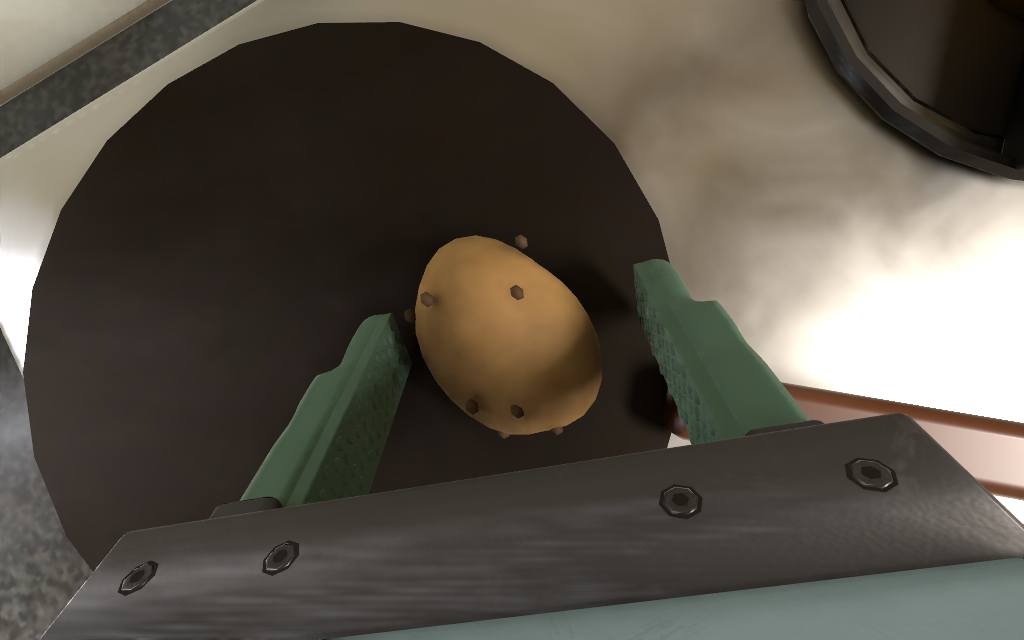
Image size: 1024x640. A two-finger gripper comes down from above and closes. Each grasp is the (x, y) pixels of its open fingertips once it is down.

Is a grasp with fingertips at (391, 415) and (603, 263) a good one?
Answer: No

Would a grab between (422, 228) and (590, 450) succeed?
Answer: Yes

